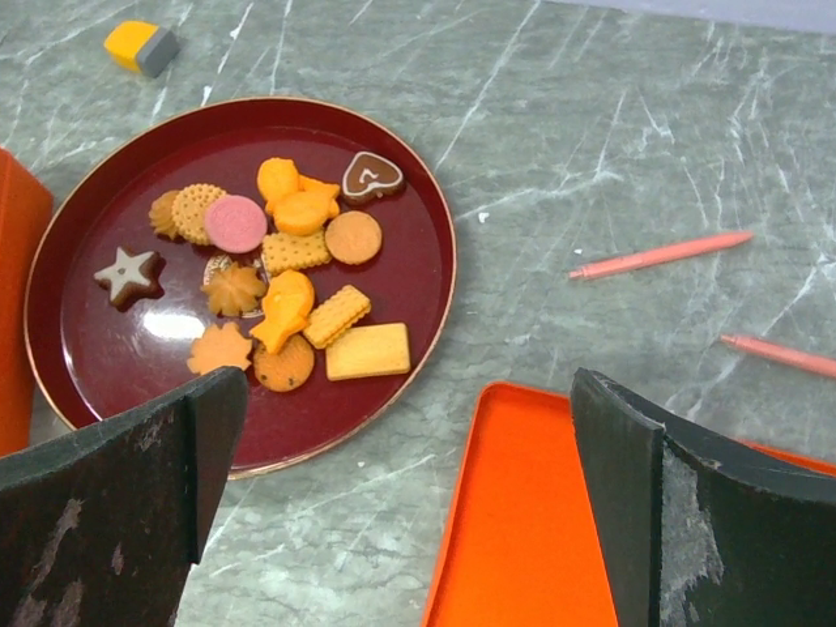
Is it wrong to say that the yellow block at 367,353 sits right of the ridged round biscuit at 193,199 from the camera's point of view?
no

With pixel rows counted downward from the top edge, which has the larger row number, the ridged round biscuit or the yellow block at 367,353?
the yellow block

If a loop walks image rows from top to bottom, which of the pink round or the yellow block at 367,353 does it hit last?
the yellow block

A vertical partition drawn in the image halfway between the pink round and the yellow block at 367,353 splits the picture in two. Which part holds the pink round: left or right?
left

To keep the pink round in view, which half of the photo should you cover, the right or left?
right

